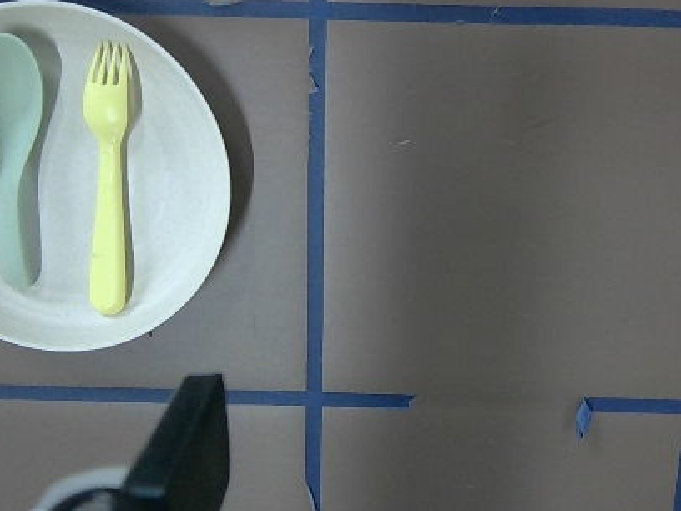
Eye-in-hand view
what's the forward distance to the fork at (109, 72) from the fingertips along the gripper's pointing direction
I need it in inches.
11.1
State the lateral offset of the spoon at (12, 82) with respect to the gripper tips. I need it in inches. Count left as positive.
9.1
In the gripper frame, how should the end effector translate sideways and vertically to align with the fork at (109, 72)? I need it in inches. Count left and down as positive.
[7.0, -2.1]
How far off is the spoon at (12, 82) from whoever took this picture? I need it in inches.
16.8
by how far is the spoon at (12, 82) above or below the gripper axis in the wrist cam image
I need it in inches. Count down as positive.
-1.9
